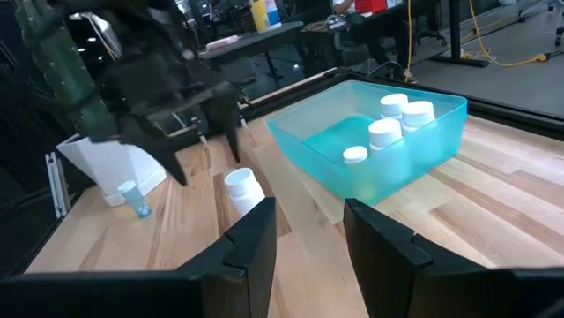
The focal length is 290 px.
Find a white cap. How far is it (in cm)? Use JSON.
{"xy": [418, 113], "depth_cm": 33.8}
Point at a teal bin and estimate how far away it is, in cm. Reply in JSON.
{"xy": [320, 126], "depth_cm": 55.5}
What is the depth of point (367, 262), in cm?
8.2
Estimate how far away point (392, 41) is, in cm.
288.1
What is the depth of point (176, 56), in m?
0.257
